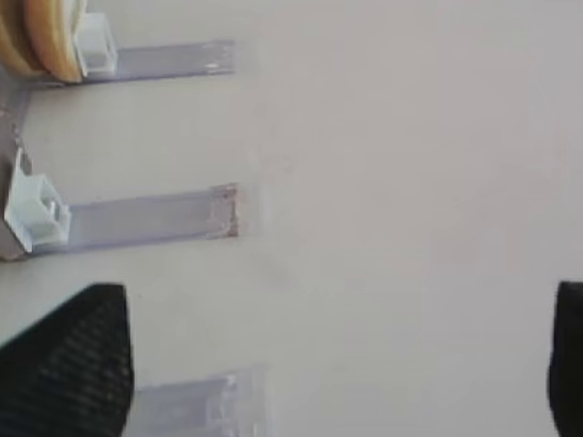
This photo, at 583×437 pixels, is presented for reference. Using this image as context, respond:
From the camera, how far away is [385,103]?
1.601 ft

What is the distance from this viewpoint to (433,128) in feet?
1.54

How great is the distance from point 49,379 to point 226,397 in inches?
10.96

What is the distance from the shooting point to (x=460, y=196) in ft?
1.42

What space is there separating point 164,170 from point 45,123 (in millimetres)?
100

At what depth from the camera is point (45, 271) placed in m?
0.42

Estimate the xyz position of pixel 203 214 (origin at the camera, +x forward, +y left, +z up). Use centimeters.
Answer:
(43.9, 5.4, 0.2)

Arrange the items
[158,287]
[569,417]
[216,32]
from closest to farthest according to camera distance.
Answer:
1. [569,417]
2. [158,287]
3. [216,32]

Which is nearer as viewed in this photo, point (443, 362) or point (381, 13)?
point (443, 362)

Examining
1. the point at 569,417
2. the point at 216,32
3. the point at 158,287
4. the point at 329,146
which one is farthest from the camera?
the point at 216,32

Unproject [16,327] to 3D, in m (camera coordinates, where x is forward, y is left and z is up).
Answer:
(0.402, 0.149, -0.059)

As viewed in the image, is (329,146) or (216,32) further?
(216,32)

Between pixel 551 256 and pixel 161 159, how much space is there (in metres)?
0.25

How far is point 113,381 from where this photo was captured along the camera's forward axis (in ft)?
0.38

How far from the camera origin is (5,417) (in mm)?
83

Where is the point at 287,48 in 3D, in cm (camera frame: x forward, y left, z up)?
(53.3, 0.3, 12.9)

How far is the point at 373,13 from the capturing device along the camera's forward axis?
1.812 feet

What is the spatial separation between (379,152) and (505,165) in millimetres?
81

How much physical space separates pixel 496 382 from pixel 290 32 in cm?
31.4

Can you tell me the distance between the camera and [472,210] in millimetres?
424

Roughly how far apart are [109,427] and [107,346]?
13 mm

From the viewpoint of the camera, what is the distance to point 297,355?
375mm
